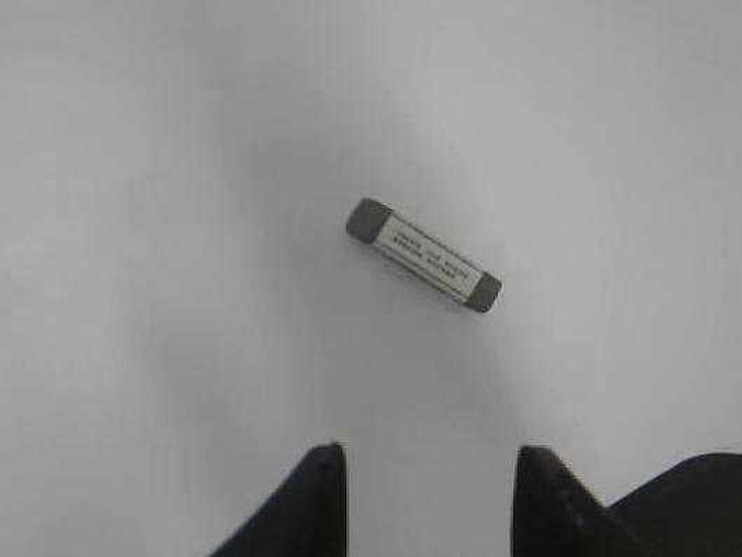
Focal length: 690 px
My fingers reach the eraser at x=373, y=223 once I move 20 mm left, 9 mm up and 158 mm forward.
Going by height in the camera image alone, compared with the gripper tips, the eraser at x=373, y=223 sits higher.
